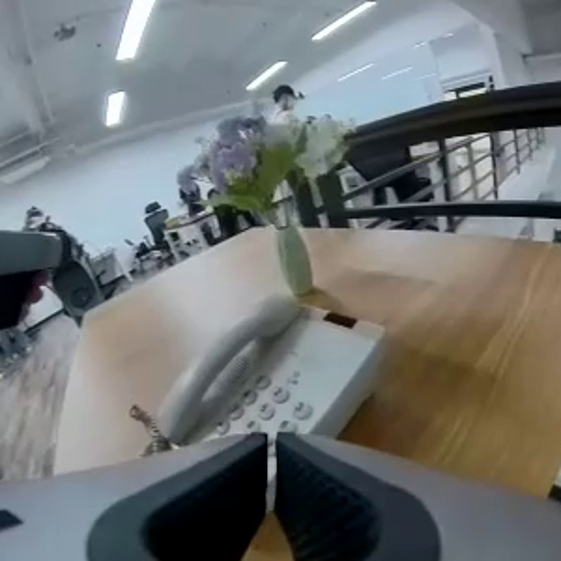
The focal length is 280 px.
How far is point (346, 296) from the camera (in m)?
0.451
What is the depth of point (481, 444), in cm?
17.7
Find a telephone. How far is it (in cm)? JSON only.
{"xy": [292, 367], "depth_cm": 25.9}
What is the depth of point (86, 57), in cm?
275.3
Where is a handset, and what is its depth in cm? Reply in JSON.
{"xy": [275, 315], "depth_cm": 31.0}
